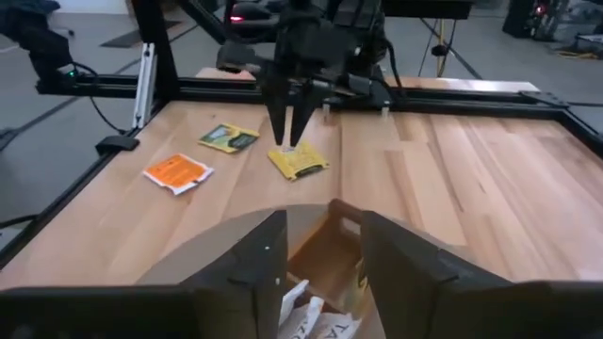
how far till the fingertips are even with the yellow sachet 12.4 in
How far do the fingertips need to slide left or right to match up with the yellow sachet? Left 0.5 in
